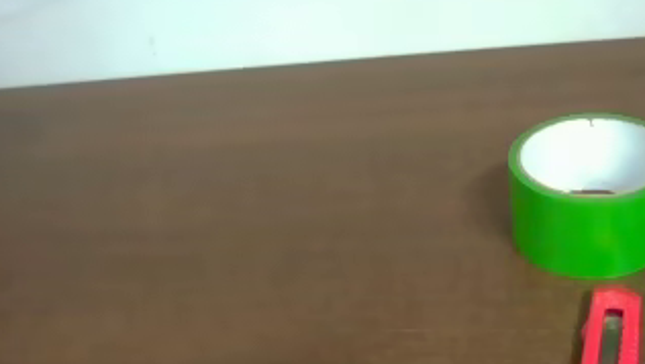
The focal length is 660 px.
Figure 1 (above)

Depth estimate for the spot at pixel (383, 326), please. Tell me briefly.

0.336 m.

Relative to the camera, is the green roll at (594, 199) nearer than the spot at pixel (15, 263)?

yes

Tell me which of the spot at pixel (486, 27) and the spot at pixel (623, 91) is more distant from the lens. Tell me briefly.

It's the spot at pixel (486, 27).

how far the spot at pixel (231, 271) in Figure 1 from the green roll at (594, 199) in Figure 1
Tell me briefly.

roughly 0.214 m

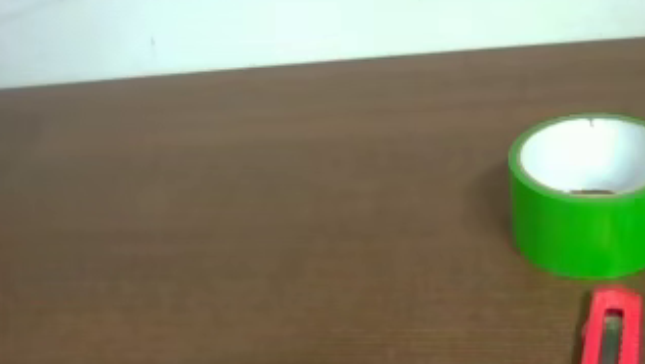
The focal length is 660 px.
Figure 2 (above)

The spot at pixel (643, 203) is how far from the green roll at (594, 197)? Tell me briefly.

Around 0.025 m, point to point.

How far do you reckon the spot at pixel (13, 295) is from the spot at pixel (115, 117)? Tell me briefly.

About 0.235 m, straight-line.

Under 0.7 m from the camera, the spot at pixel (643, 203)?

yes

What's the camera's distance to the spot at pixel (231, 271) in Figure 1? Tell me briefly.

Roughly 0.404 m.

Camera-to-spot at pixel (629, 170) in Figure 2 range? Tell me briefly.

That's 0.366 m.

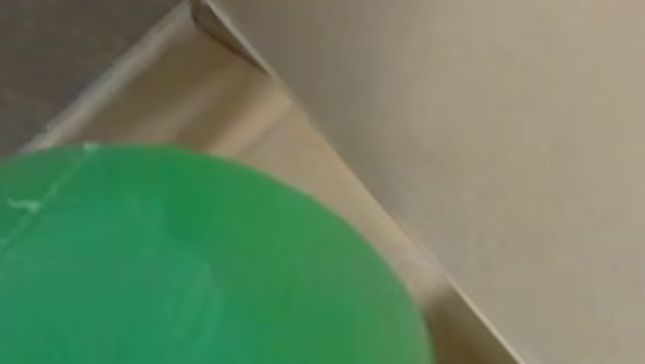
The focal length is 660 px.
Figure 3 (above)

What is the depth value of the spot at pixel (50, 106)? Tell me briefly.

About 0.262 m.

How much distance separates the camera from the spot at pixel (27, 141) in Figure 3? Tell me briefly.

Depth: 0.263 m.

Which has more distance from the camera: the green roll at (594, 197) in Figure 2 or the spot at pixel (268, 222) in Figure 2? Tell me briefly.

The spot at pixel (268, 222) in Figure 2, I'd say.

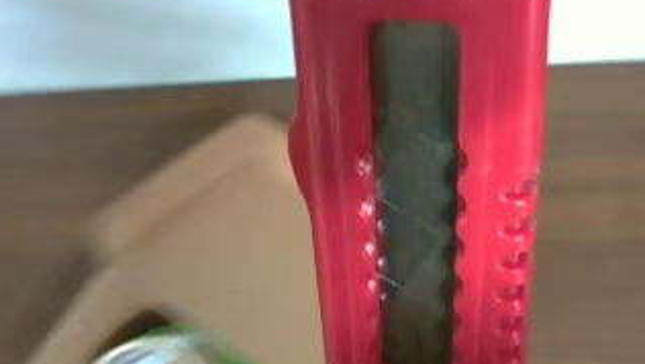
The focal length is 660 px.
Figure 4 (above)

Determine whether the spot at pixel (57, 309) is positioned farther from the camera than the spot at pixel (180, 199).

yes

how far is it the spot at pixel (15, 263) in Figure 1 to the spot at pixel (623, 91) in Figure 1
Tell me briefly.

Roughly 0.446 m in a straight line.

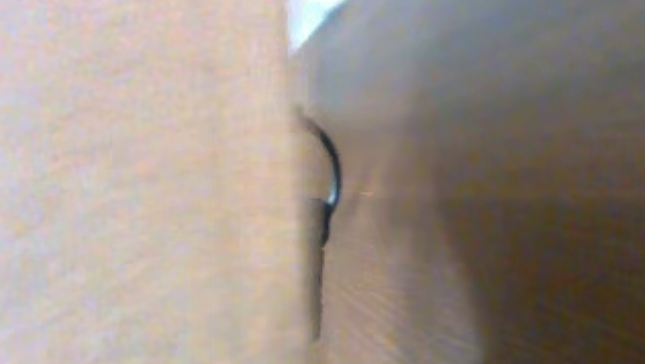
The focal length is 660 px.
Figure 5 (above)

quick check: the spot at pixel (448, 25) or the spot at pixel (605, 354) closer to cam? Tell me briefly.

Closer: the spot at pixel (605, 354)

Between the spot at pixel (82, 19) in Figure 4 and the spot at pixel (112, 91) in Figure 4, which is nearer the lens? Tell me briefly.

It's the spot at pixel (82, 19) in Figure 4.

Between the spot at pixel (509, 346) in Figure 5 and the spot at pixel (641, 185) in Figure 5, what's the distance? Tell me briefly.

Around 0.089 m, point to point.

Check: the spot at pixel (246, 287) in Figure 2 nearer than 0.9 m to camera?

yes

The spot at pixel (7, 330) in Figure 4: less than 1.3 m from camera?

yes

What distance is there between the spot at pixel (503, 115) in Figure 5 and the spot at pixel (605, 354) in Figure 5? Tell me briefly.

0.105 m

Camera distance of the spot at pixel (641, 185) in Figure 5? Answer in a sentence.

The camera is 0.171 m from the spot at pixel (641, 185) in Figure 5.

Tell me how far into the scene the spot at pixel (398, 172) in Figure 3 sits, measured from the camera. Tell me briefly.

Approximately 0.148 m.

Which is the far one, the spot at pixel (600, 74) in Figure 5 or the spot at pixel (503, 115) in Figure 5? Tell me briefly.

I think the spot at pixel (503, 115) in Figure 5.

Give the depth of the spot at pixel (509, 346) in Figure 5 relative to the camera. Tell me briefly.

About 0.234 m from the camera.

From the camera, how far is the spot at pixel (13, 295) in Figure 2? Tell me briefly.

Approximately 0.434 m.

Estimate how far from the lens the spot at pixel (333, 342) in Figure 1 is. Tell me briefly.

It's about 0.335 m away.

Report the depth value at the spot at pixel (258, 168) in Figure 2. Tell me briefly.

I'd say 0.501 m.

